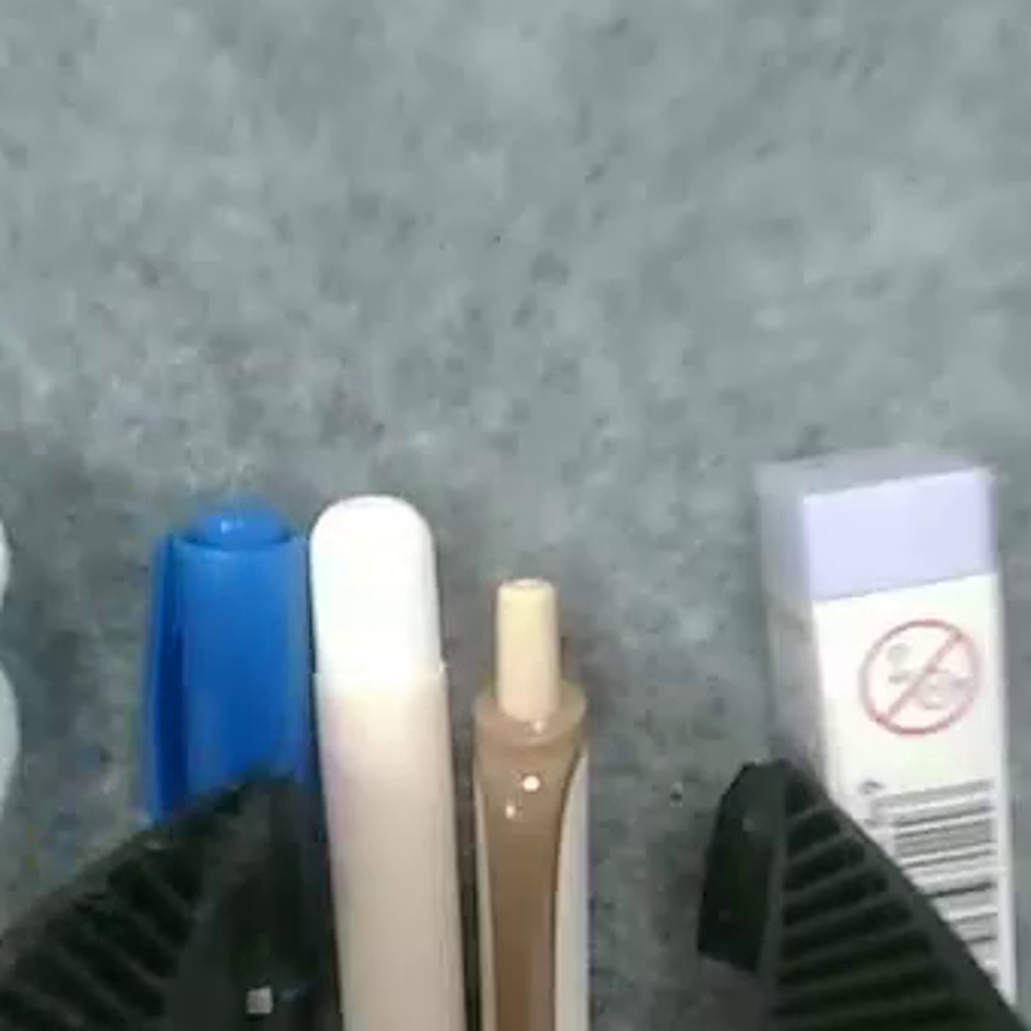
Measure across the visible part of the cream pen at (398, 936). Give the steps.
Physical size ≈ 1.1 cm
Opposite edges: (338, 941), (462, 932)
Size in pixels = √((462 - 338)² + (941 - 932)²) = 124 px
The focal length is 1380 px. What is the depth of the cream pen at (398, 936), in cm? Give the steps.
Distance = focal length · physical size / size in pixels = 1380 · 1.1 / 124 = 12.2 cm
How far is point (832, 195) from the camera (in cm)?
11.1
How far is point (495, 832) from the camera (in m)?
0.123
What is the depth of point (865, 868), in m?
0.107
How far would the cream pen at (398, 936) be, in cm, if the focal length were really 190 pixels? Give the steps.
Distance = focal length · physical size / size in pixels = 190 · 1.1 / 124 = 1.7 cm
